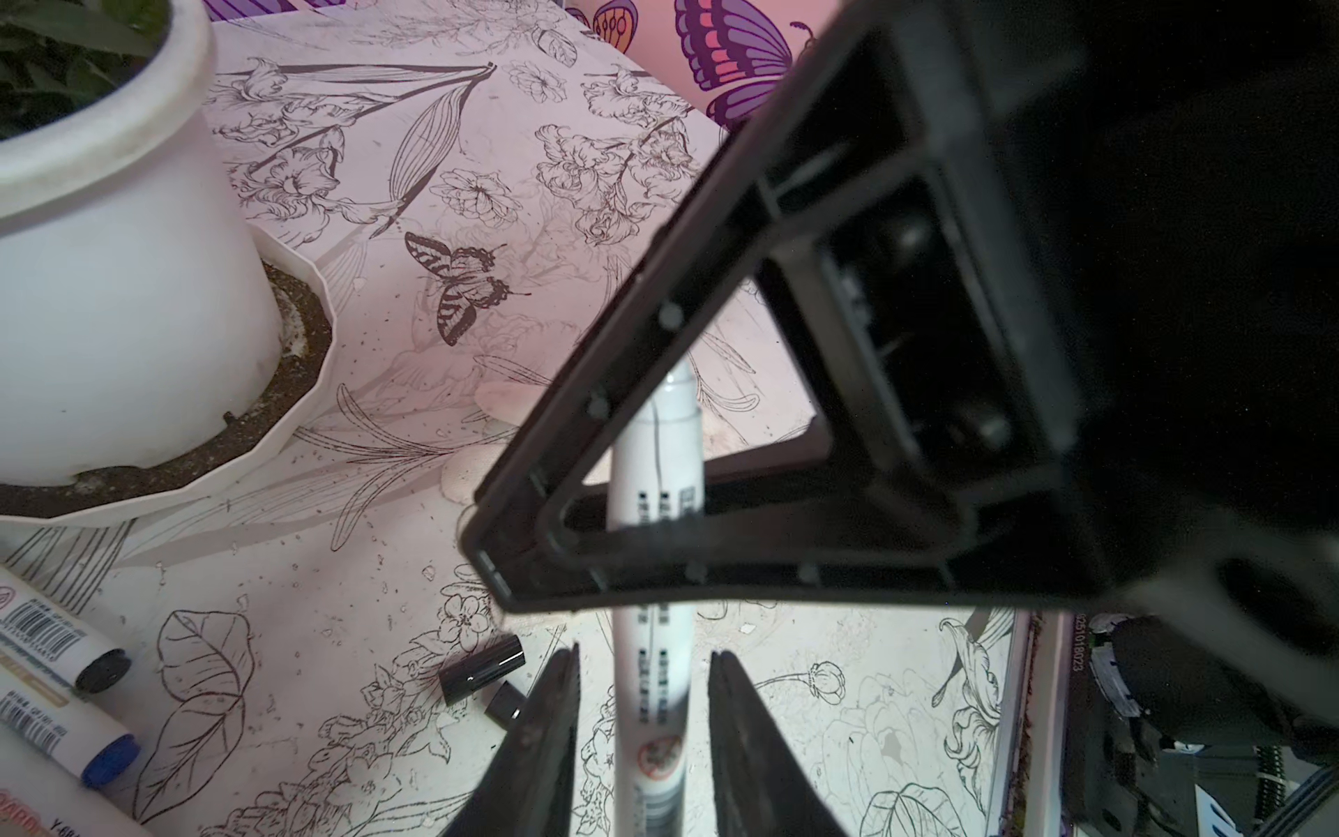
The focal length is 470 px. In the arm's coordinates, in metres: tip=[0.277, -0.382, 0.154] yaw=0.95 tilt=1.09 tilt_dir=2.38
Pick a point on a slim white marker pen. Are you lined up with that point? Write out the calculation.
Slim white marker pen: pixel (648, 489)
Where the gripper would land if lowered straight down: (639, 680)
Error right in the picture ≈ -0.010 m
Error up in the picture ≈ 0.020 m
Picture right, in the arm's axes = (cos(yaw), sin(yaw)) = (cos(0.95), sin(0.95)) = (0.582, 0.813)
Picture up, in the arm's axes = (-sin(yaw), cos(yaw)) = (-0.813, 0.582)
Move = error right * picture right + error up * picture up = -0.010 * (0.582, 0.813) + 0.020 * (-0.813, 0.582) = (-0.022, 0.004) m
New position = tip + move = (0.277, -0.382) + (-0.022, 0.004) = (0.255, -0.378) m
Distance to move = sqrt((-0.022)^2 + 0.004^2) = 0.022 m
Lined up (within 0.02 m)? 0.022 >= 0.02, so no
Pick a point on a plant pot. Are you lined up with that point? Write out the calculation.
Plant pot: pixel (137, 300)
Where the gripper would land if lowered straight down: (639, 680)
Error right in the picture ≈ -0.157 m
Error up in the picture ≈ 0.105 m
Picture right, in the arm's axes = (cos(yaw), sin(yaw)) = (cos(0.95), sin(0.95)) = (0.582, 0.813)
Picture up, in the arm's axes = (-sin(yaw), cos(yaw)) = (-0.813, 0.582)
Move = error right * picture right + error up * picture up = -0.157 * (0.582, 0.813) + 0.105 * (-0.813, 0.582) = (-0.177, -0.067) m
New position = tip + move = (0.277, -0.382) + (-0.177, -0.067) = (0.100, -0.449) m
Distance to move = sqrt((-0.177)^2 + (-0.067)^2) = 0.189 m
Lined up (within 0.02 m)? 0.189 >= 0.02, so no
